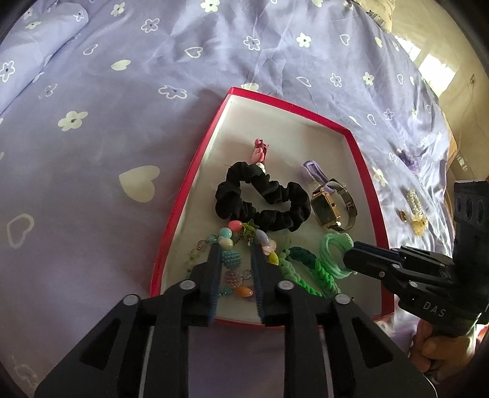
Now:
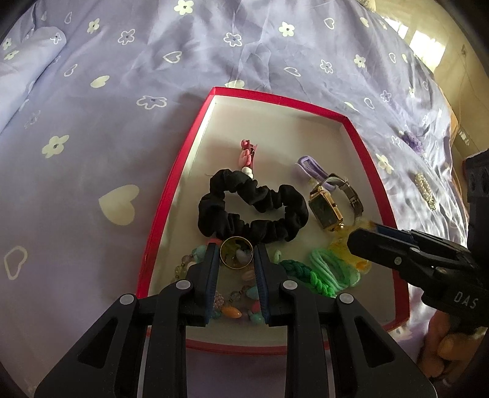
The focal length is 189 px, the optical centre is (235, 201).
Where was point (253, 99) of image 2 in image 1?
[267, 104]
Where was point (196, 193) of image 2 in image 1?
[211, 180]
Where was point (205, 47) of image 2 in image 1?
[225, 47]
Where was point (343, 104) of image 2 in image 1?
[347, 117]
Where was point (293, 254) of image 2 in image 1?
[299, 243]
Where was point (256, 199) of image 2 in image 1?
[269, 190]
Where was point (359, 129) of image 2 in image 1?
[359, 142]
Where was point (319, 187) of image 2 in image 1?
[321, 188]
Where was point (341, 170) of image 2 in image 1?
[341, 176]
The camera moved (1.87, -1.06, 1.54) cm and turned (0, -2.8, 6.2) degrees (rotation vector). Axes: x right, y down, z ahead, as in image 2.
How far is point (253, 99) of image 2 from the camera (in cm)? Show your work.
Match in image 1: (267, 104)
Lens distortion: too large to triangulate
Estimated depth ≈ 24.4 cm
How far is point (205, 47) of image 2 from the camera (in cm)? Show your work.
Match in image 1: (225, 47)
Lens distortion: too large to triangulate
Estimated depth ≈ 27.9 cm
